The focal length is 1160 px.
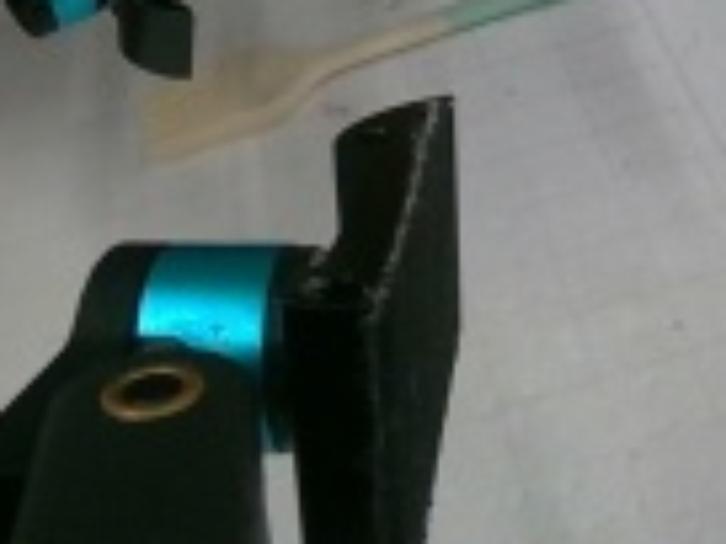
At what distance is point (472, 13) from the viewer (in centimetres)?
36.7

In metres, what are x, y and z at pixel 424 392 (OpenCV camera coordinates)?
(0.005, 0.009, 0.091)

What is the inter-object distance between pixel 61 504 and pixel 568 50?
306 millimetres

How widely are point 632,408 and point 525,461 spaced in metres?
0.03

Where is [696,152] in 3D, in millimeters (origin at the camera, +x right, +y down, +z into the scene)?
(93, -33, 312)

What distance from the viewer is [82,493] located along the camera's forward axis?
0.214ft

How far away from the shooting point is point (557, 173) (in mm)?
321

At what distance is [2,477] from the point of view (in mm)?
75

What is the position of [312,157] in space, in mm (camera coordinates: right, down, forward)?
(-14, -34, 348)

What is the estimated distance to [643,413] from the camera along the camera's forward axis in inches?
10.60

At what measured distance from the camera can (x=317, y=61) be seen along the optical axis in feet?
1.20

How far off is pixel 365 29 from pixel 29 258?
0.404ft

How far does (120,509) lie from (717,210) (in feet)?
0.85

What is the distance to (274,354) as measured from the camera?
8.1cm

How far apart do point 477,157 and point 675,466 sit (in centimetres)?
11.2

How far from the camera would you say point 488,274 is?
0.30m

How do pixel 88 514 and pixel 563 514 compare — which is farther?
pixel 563 514

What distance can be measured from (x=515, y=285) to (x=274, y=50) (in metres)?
0.12

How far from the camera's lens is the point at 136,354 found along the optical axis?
3.10 inches

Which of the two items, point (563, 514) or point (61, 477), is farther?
point (563, 514)
